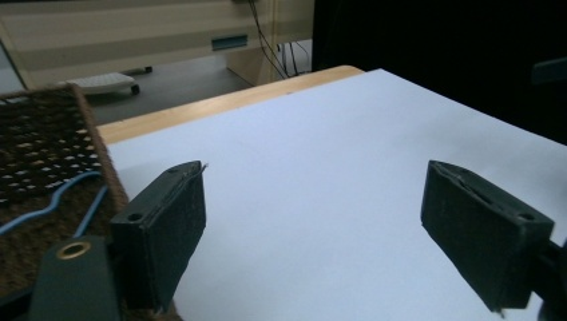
distance camera point <104, 51>
Give it in centimetres. Reply in plain English. Answer: It's roughly 121.1 cm from the lens.
Work out which of point <351, 58> and point <409, 95> is closer to the camera. Reply in plain English. Answer: Point <409, 95>, by the look of it.
Which of point <551, 131> and point <22, 54> is at the front, depth-wise? Reply in plain English. Answer: Point <551, 131>, it seems.
is point <63, 218> closer than 20 cm to the camera
(yes/no) Answer: no
Need depth of point <146, 56> from the camera. Give it in centimetres. Reply in plain English. Answer: It's about 131.7 cm away.
Not the pixel distance, the real one: how far is point <63, 218> from point <146, 56>, in centimetres? Reply in plain English. Answer: My estimate is 122.0 cm.
